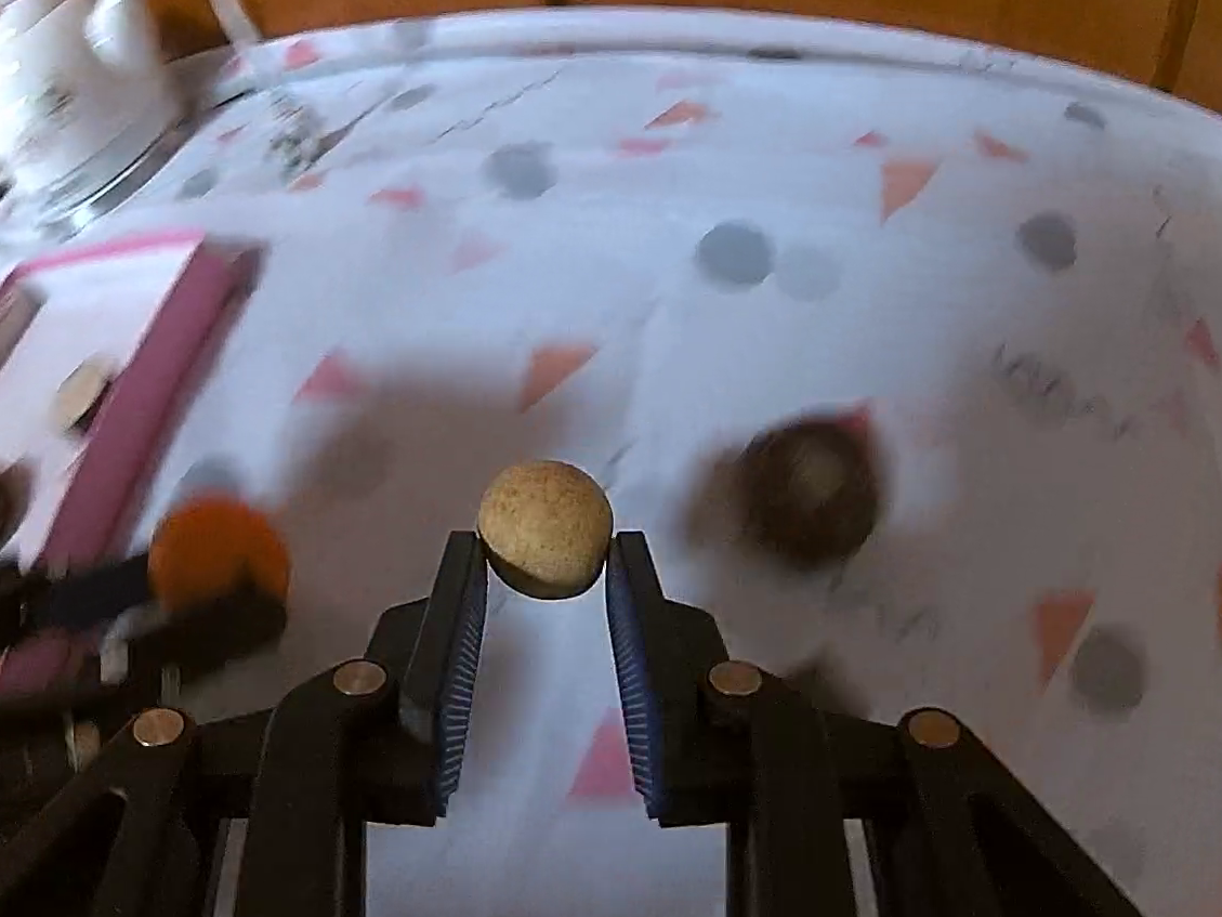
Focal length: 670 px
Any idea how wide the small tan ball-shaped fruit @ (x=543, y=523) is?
I'd estimate 2.4 cm.
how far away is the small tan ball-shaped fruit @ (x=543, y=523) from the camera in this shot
Approximately 11.4 cm.
